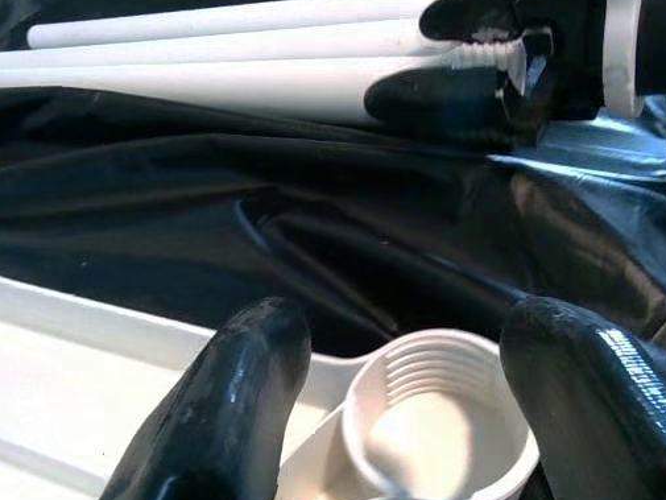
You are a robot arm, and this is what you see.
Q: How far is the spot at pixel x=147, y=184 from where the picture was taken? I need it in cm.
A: roughly 28.4 centimetres
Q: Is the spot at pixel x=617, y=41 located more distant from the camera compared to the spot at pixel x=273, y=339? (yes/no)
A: yes
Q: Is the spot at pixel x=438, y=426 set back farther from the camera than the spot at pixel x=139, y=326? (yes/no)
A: no
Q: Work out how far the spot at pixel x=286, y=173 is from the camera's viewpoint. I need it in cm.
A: roughly 26.6 centimetres
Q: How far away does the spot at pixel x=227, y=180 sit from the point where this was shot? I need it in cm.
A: roughly 27.4 centimetres
